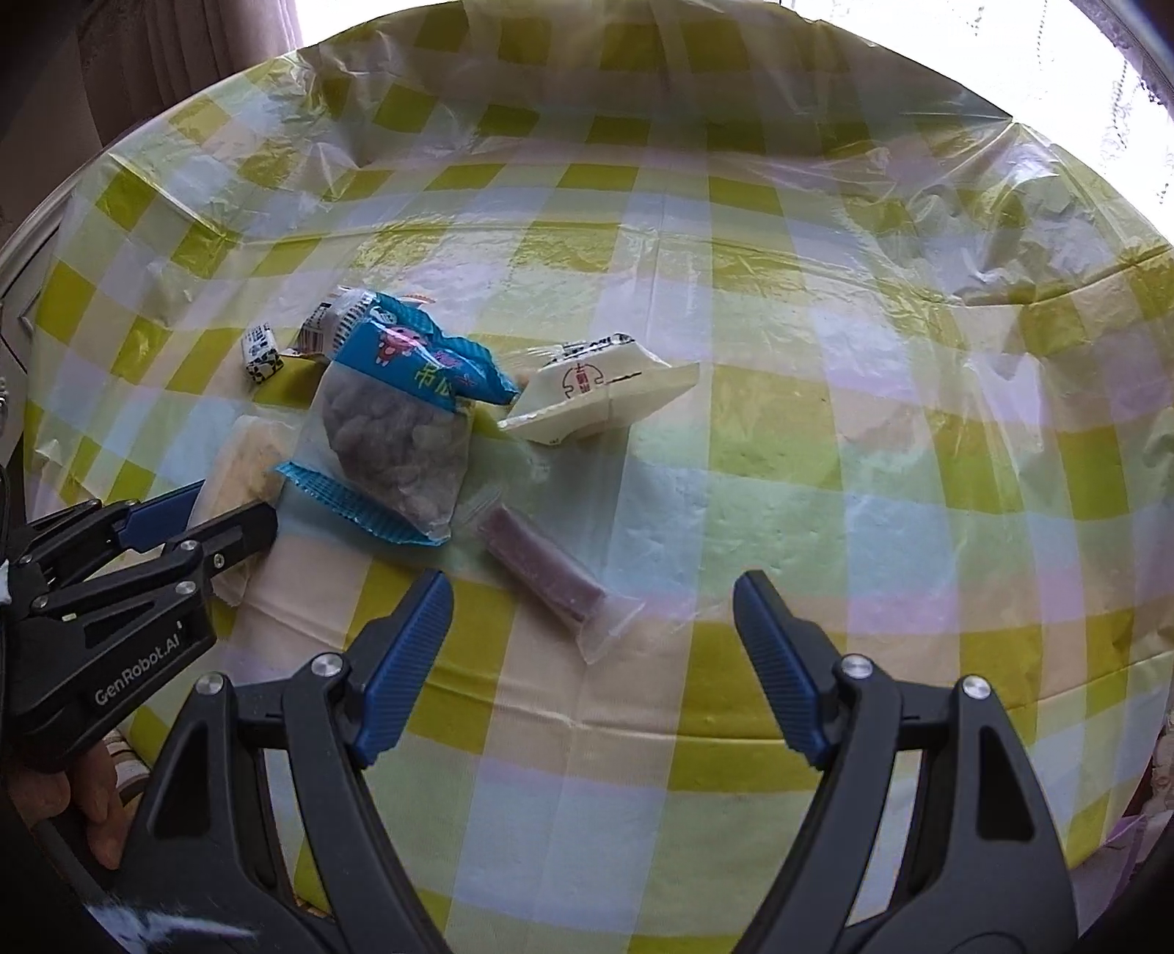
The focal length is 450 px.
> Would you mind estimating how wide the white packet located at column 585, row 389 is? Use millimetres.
Just about 29 mm.
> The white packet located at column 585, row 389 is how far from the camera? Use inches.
Maybe 5.4 in.
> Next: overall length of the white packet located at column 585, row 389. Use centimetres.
It comes to about 5.9 cm.
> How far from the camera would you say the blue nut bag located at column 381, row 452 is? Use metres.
It's roughly 0.132 m from the lens.
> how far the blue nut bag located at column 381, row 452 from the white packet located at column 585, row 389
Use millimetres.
~68 mm
